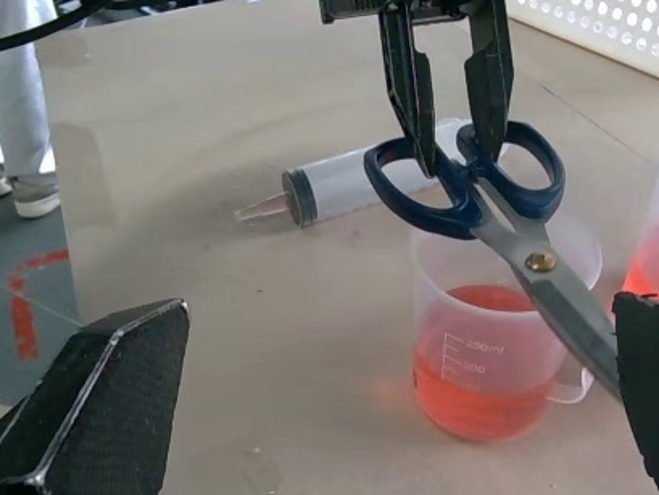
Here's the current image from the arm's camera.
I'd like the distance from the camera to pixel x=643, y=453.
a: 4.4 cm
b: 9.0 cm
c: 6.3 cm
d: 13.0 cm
b
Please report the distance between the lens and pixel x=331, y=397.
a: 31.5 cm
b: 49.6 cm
a
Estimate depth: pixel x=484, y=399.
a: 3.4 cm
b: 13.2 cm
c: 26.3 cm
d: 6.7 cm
c
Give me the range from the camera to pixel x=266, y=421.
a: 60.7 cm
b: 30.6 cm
b
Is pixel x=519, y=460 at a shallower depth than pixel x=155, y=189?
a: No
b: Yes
b
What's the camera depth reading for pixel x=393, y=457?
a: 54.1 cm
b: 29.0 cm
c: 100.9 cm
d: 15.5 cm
b
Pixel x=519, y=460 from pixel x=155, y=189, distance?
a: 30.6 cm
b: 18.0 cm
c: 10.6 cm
a
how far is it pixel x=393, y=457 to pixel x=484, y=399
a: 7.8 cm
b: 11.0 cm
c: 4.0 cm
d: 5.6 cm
d
